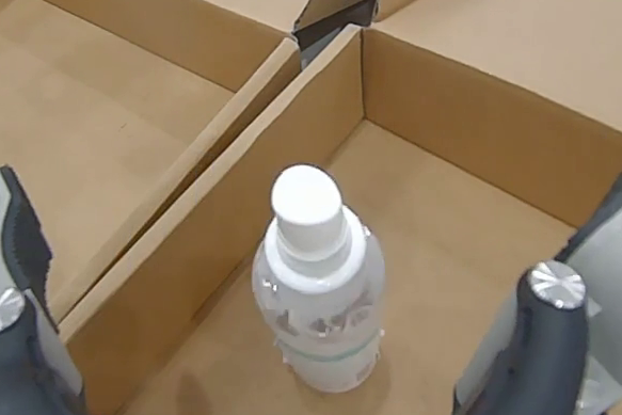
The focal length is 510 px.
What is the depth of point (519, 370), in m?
0.073
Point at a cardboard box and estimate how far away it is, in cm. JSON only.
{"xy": [77, 28], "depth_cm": 36.5}
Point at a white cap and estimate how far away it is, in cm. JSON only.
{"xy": [309, 212], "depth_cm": 10.9}
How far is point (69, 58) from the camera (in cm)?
34.9
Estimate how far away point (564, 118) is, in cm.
19.9
